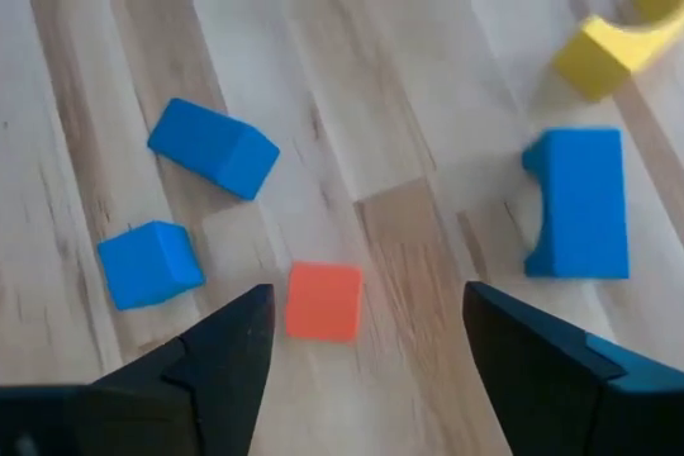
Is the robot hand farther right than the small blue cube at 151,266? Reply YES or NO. YES
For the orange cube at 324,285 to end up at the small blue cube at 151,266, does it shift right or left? left
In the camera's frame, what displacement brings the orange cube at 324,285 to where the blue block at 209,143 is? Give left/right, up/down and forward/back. left: 5.4 cm, up: 6.2 cm, forward: 2.4 cm
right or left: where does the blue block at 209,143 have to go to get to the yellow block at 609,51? right
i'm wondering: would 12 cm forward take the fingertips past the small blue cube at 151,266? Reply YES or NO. YES
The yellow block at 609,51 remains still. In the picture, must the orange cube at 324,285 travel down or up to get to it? up
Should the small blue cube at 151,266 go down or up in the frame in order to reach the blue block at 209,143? up
